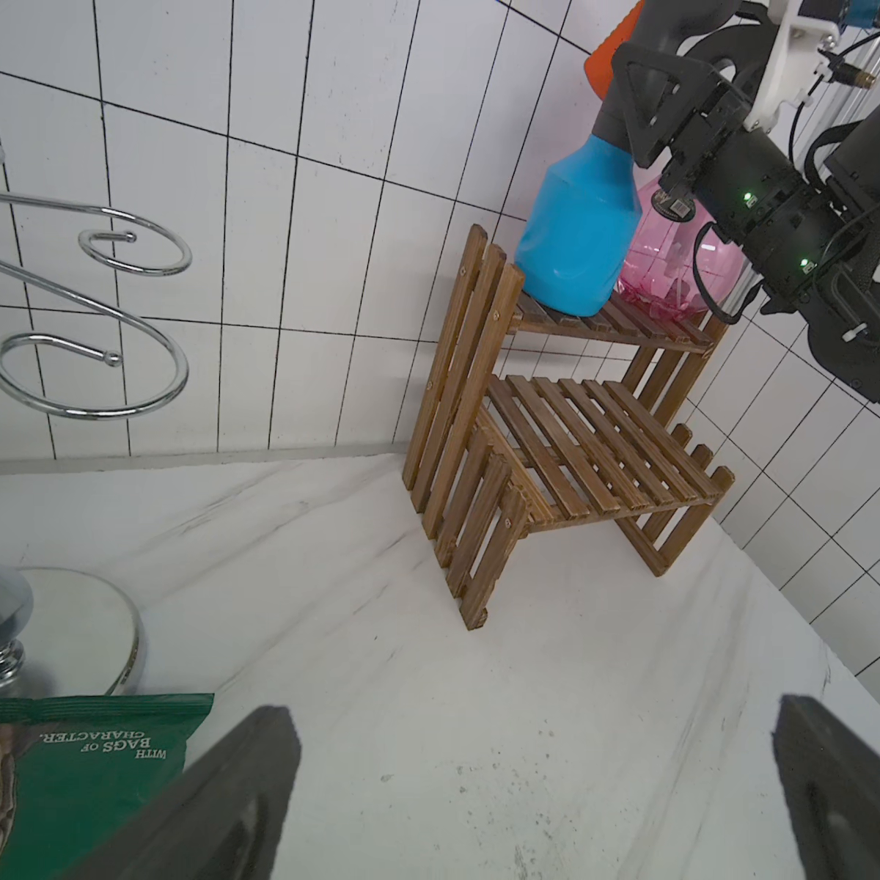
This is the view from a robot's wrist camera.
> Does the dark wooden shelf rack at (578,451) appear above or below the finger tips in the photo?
Above.
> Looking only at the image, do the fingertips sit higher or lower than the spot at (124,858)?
Higher.
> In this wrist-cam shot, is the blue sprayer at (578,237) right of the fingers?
Yes.
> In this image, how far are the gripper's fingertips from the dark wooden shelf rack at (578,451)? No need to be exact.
16 in.
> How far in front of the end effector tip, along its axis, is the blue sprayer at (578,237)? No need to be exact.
14 in.
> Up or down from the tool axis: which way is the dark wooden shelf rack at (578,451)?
Down.
